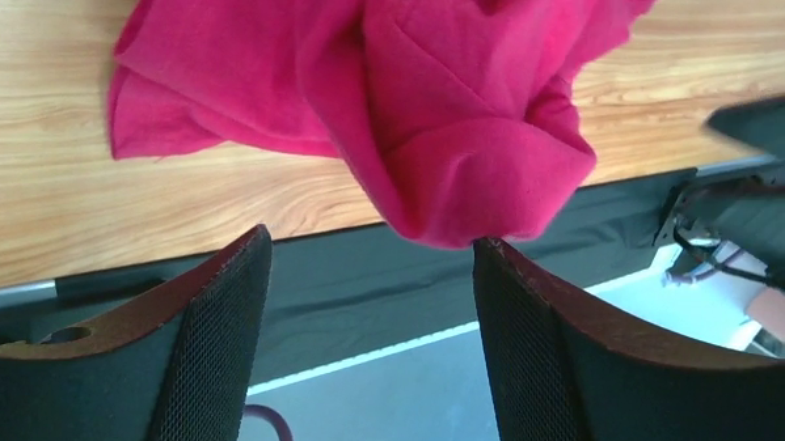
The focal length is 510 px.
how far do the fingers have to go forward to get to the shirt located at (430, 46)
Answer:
about 0.052 m
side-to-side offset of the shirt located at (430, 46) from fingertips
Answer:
0.018 m right
